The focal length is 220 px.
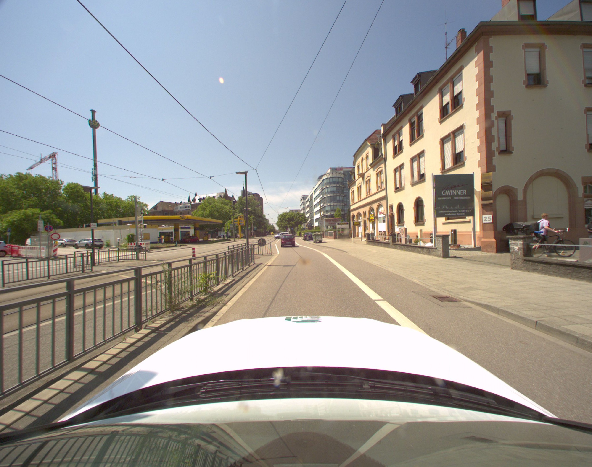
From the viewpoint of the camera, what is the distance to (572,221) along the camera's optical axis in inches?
454

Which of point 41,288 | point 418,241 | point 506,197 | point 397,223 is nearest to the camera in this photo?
point 41,288

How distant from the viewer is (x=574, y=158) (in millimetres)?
11428

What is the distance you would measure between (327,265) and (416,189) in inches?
490

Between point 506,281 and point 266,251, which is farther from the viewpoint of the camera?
point 266,251

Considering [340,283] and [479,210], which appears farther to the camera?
[479,210]

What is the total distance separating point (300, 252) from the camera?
54.4ft

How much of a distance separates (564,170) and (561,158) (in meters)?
0.67

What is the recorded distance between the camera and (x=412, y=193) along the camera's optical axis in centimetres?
1855

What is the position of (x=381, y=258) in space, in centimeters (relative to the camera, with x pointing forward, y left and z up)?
(1186, -434, -140)

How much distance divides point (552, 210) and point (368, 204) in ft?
61.2

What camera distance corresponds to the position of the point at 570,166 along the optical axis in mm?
11458

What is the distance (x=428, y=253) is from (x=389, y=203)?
12.5m

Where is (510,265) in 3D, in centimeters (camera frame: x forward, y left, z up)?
(704, -668, -105)

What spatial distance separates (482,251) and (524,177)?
14.6 feet

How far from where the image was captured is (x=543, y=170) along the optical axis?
11427 mm

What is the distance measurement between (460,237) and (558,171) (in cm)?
538

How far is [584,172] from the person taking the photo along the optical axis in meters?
11.5

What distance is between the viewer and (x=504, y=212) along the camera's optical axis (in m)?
11.6

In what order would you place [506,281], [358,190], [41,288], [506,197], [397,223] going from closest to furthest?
[506,281] → [41,288] → [506,197] → [397,223] → [358,190]

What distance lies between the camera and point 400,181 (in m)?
20.6

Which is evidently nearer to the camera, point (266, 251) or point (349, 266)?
point (349, 266)

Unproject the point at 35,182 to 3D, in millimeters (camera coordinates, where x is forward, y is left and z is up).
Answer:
(56039, 66990, 12555)
